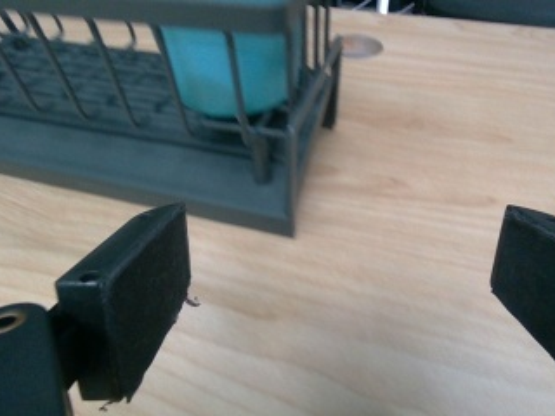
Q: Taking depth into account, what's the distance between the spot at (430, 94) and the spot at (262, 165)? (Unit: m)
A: Approximately 0.157 meters
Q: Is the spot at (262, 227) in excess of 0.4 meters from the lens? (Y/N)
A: N
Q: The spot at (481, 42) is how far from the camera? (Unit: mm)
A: Approximately 316 millimeters
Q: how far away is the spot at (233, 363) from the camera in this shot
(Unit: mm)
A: Approximately 142 millimeters
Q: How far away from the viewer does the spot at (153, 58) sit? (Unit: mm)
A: Approximately 239 millimeters
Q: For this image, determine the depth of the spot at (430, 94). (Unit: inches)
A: Approximately 10.3 inches
